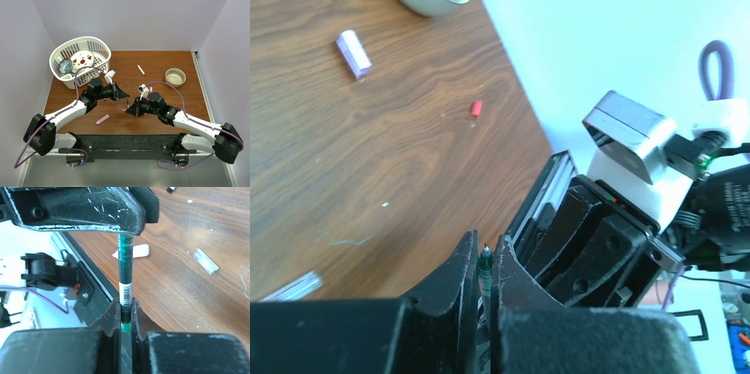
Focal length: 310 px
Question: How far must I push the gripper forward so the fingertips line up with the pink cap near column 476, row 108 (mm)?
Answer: Close to 340 mm.

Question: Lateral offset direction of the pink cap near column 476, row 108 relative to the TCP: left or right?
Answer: Left!

